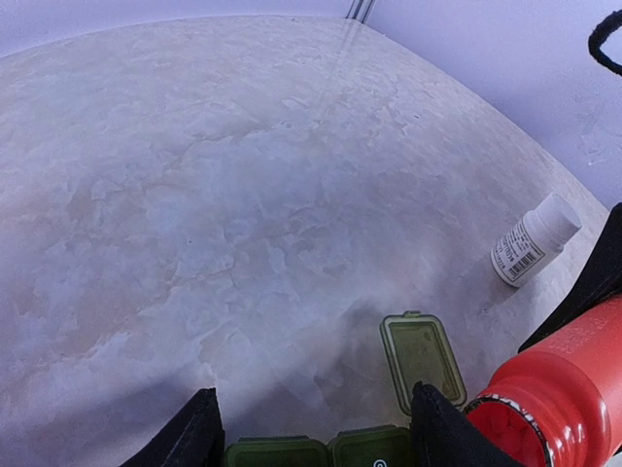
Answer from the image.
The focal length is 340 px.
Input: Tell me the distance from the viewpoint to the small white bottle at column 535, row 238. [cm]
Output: 17.1 cm.
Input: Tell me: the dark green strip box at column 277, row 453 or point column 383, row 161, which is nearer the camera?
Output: The dark green strip box at column 277, row 453.
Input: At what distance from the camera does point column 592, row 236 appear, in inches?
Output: 12.3 in.
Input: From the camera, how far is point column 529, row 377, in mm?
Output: 76 mm.
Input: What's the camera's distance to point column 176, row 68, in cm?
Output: 23.3 cm.
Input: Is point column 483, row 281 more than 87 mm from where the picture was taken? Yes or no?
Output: Yes.
